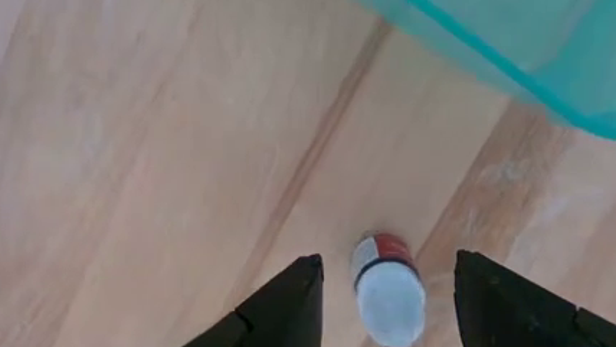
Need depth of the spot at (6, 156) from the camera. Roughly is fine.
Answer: 16 centimetres
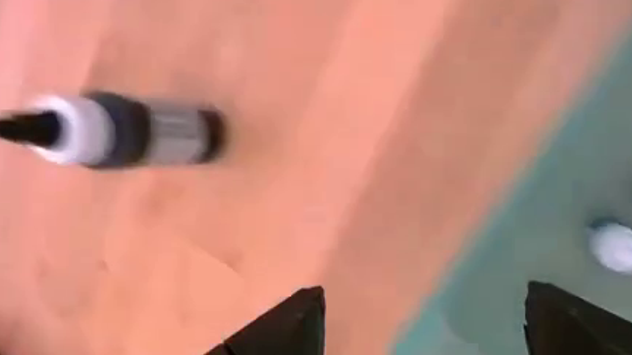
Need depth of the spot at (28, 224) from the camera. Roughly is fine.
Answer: 35 centimetres
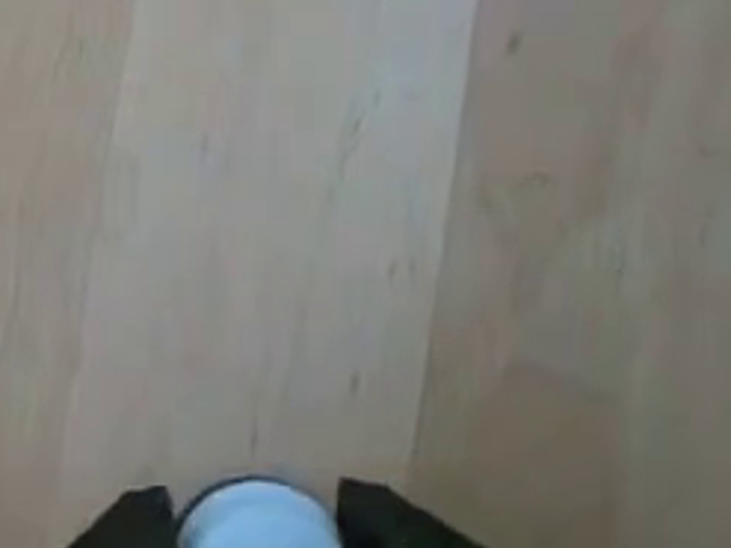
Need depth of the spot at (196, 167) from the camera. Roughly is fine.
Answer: 14 centimetres
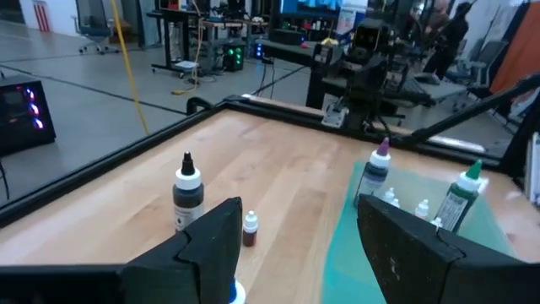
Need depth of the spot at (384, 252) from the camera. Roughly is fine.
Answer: 8 centimetres
